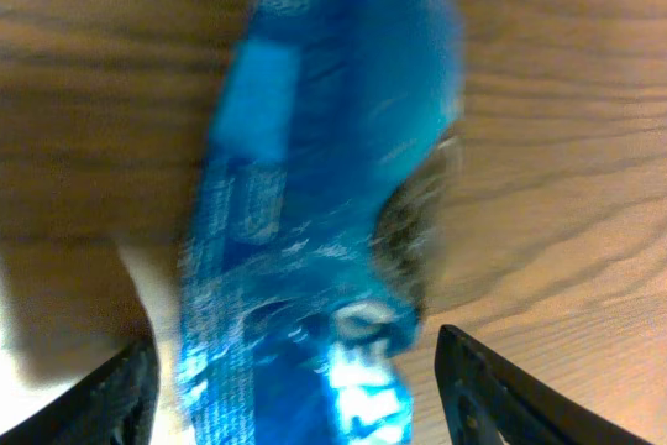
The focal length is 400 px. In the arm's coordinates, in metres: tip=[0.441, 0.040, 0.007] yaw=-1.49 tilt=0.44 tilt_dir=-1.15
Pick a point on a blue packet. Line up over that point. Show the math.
Blue packet: at (272, 331)
Going straight down, the gripper lands at: (283, 368)
Gap right in the picture ≈ -0.002 m
Gap up in the picture ≈ 0.009 m
Picture right, in the arm's axes = (cos(yaw), sin(yaw)) = (cos(-1.49), sin(-1.49)) = (0.081, -0.997)
Picture up, in the arm's axes = (-sin(yaw), cos(yaw)) = (0.997, 0.081)
Move = gap right × picture right + gap up × picture up = -0.002 × (0.081, -0.997) + 0.009 × (0.997, 0.081) = (0.009, 0.003) m
New position = tip + move = (0.441, 0.040) + (0.009, 0.003) = (0.450, 0.043) m
Length of the move = √(0.009² + 0.003²) = 0.009 m
Lined up before moving (within 0.02 m)? 0.009 < 0.02, so yes
